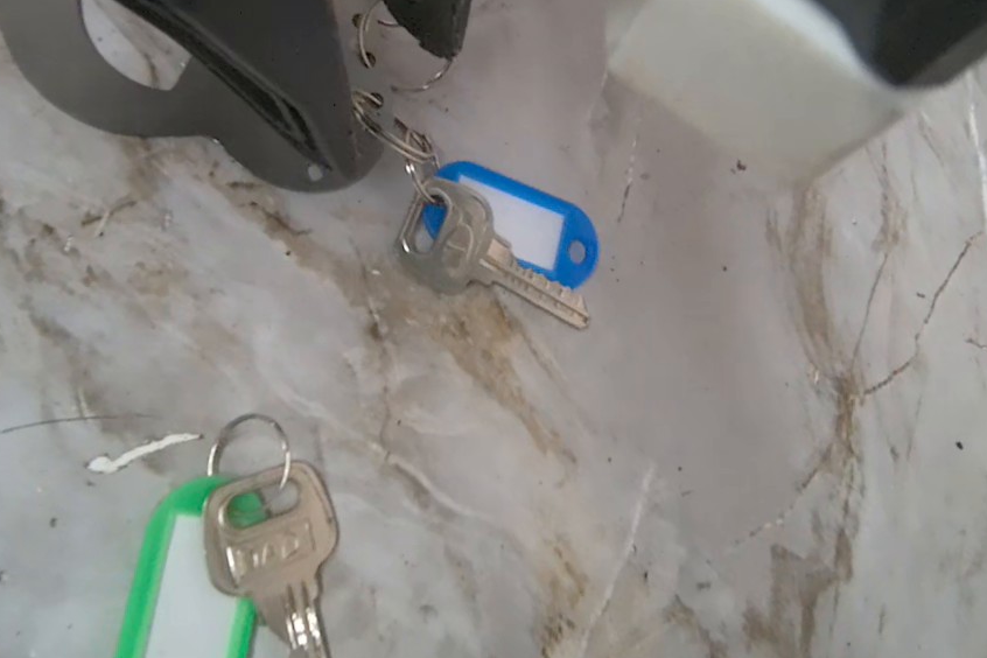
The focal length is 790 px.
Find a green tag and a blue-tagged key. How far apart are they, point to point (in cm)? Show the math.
Green tag: at (186, 631), depth ≈ 14.3 cm
Blue-tagged key: at (543, 228), depth ≈ 20.8 cm
Difference in the image plane ≈ 9.7 cm
Depth difference = 20.8 - 14.3 = 6.5 cm
Total distance = sqrt(difference in the image plane^2 + depth difference^2) = sqrt(9.7^2 + 6.5^2) = 11.7 cm
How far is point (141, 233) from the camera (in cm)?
16.1
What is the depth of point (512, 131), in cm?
21.2
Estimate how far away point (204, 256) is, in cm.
16.5
